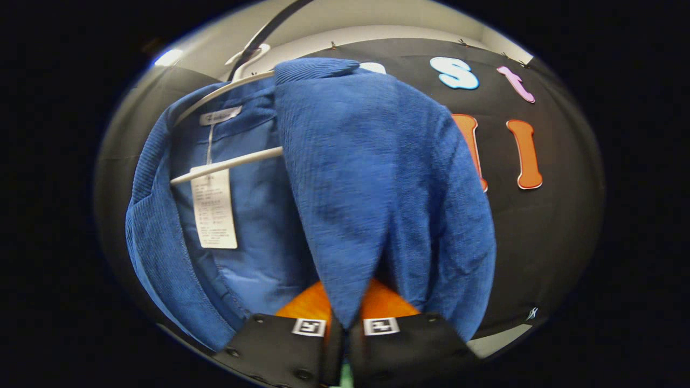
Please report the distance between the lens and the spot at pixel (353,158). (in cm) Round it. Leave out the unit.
9

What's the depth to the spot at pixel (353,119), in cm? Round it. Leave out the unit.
9

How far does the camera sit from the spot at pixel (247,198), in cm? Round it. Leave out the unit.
14

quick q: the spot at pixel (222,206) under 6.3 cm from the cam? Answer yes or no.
no

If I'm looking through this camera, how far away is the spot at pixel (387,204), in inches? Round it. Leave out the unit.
4

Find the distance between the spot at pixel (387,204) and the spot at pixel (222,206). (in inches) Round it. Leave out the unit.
6

